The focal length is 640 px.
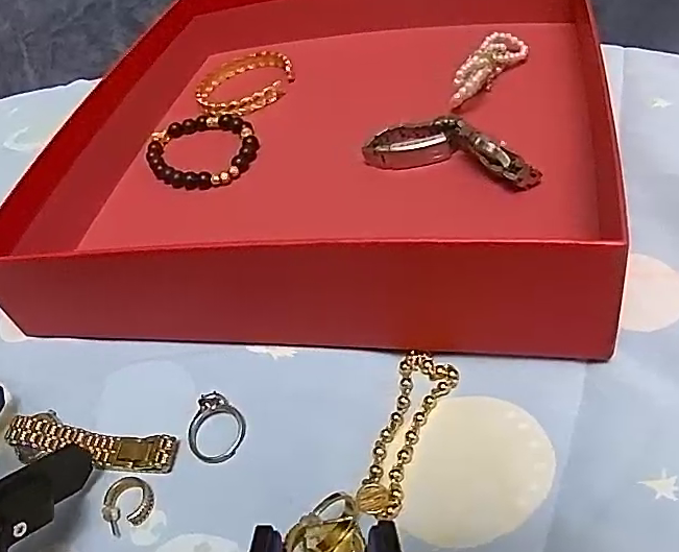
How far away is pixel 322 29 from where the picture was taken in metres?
0.38

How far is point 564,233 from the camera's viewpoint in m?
0.23

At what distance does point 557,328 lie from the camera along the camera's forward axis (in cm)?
18.2

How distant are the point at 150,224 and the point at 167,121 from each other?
94mm

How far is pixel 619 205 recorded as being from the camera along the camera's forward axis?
16.5 cm

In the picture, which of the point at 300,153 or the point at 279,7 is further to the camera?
the point at 279,7

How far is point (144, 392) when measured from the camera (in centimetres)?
22.7

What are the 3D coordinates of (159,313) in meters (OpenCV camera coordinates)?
(-0.065, 0.013, 0.225)

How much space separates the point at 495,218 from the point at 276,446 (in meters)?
0.12

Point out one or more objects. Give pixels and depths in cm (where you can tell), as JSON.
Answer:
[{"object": "red box", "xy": [301, 304], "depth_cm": 20.3}, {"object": "gold watch", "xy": [95, 440], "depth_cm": 21.6}, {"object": "gold open hoop", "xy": [132, 501]}, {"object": "gold necklace", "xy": [406, 431]}, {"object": "silver ring", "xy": [217, 426]}]

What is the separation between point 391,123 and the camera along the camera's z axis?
303mm

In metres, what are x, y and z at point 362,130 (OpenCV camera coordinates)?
(0.011, -0.070, 0.305)

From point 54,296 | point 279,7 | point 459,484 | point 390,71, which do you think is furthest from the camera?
point 279,7

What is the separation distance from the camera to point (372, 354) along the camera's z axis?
8.45 inches

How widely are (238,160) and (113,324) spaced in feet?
0.35

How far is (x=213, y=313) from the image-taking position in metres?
0.22

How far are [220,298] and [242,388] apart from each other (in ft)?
0.11

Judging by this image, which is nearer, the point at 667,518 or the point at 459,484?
the point at 667,518
